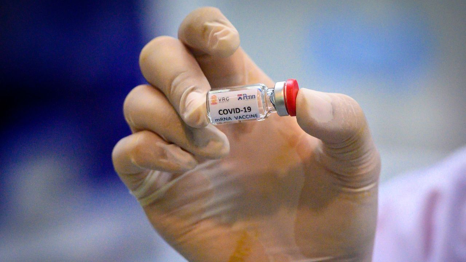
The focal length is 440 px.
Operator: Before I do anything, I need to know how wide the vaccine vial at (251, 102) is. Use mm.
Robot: Best guess: 15 mm.
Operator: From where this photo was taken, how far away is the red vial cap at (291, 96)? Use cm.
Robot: Approximately 18.0 cm.
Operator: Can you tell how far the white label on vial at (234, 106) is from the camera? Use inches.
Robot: Around 7.3 in.
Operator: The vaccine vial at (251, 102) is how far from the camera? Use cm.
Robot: Estimated at 18.3 cm.
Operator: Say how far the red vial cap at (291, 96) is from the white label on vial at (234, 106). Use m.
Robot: Estimated: 0.024 m.
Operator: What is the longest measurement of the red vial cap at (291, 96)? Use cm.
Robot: I'd guess 1.5 cm.
